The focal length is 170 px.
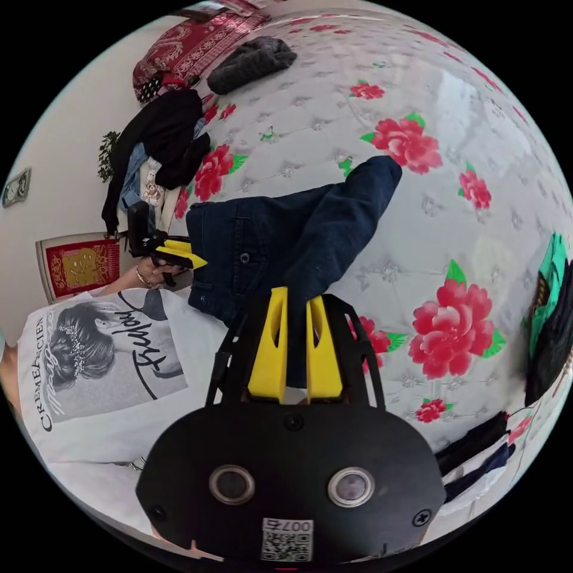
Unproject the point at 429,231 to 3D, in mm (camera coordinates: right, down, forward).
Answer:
(268, -118, 240)

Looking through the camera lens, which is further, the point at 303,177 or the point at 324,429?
the point at 303,177

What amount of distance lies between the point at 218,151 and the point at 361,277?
62.1 cm

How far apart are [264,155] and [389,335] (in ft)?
1.759

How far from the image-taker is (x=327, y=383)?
61mm

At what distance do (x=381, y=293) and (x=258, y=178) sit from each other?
1.339 feet

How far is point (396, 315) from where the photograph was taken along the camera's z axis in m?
0.296

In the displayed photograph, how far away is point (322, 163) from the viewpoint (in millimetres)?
305

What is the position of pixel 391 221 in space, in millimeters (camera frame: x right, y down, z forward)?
(199, -139, 271)

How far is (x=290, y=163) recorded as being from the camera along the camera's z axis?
33.7cm

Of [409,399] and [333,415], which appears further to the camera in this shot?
[409,399]

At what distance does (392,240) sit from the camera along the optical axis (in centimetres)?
27.8

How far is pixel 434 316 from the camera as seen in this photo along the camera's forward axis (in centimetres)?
25.9

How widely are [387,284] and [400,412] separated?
332 mm

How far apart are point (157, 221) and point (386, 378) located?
1.078m

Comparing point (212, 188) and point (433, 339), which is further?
point (212, 188)

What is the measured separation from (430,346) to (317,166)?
458mm

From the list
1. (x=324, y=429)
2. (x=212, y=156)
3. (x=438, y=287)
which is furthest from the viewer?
(x=212, y=156)

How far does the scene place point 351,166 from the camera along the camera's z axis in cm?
28.2

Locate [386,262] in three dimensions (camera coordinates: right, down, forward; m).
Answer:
(0.189, -0.062, 0.290)

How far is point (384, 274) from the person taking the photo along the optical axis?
29.6 centimetres

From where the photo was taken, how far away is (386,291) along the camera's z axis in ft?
0.981

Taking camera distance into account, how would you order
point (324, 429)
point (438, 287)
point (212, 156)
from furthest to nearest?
point (212, 156) > point (438, 287) > point (324, 429)
